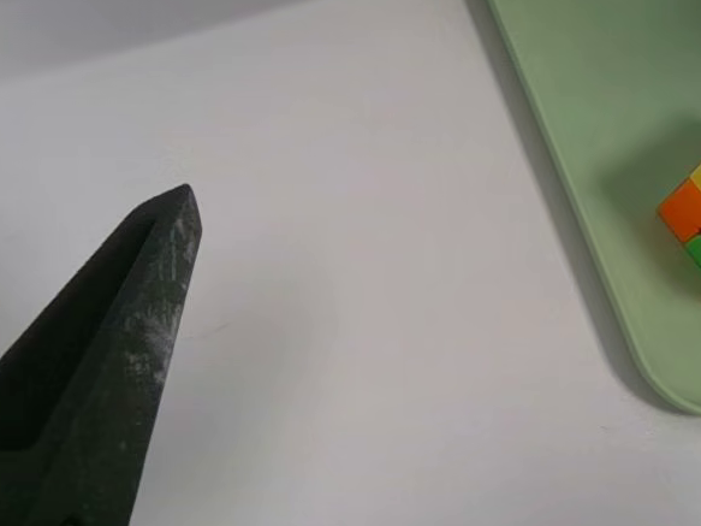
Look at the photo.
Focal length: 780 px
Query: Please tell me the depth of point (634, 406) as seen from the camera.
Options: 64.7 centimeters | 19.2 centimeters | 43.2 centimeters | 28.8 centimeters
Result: 28.8 centimeters
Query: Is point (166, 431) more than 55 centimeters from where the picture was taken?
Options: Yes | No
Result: No
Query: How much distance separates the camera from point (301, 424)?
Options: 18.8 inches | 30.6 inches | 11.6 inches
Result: 11.6 inches
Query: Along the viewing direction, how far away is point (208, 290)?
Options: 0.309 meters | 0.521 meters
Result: 0.309 meters
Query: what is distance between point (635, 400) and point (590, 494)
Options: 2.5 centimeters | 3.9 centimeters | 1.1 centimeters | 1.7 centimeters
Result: 3.9 centimeters
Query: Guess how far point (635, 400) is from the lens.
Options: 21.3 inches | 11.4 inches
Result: 11.4 inches
